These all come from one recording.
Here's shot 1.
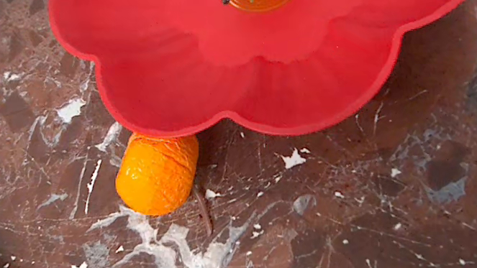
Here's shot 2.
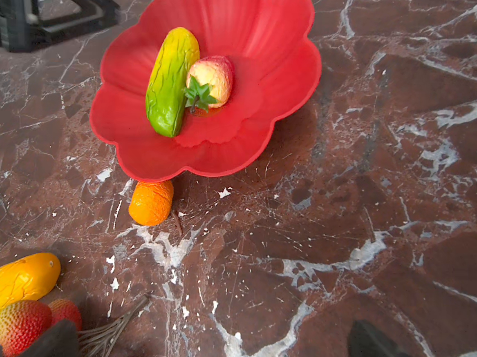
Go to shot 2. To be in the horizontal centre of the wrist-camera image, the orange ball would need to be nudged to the right.
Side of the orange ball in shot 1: left.
